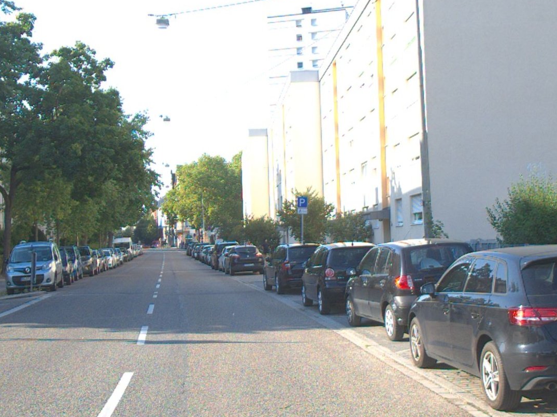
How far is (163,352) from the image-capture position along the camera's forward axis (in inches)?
498

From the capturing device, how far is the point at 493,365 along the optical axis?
807 cm

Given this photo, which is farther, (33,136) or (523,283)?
(33,136)

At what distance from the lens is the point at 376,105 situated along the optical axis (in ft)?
163

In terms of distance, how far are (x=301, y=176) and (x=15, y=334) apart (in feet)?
199

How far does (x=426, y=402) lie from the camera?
28.0 feet

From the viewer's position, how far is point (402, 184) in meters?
43.5

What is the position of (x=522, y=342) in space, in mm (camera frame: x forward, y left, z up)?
(7553, -2183, -1149)

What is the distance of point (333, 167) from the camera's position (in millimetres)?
68385

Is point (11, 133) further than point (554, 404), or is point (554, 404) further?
point (11, 133)

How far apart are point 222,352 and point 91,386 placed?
3.38 m

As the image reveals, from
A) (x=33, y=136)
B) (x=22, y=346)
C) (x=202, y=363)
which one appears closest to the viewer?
(x=202, y=363)

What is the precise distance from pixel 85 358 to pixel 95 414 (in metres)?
4.30

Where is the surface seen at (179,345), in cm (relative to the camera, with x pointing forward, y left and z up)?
(1346, 160, -213)

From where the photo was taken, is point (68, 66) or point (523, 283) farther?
point (68, 66)

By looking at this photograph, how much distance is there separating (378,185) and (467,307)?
41548mm

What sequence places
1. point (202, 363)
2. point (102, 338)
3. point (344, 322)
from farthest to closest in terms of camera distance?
point (344, 322), point (102, 338), point (202, 363)

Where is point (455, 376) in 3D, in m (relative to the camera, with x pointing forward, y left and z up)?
(10.04, -2.12, -1.92)

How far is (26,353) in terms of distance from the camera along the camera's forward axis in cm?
1249

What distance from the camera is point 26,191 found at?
5063cm

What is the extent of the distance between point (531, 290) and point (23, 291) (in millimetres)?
24799

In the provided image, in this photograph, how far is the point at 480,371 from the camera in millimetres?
8259

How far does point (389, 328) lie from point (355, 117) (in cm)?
4492
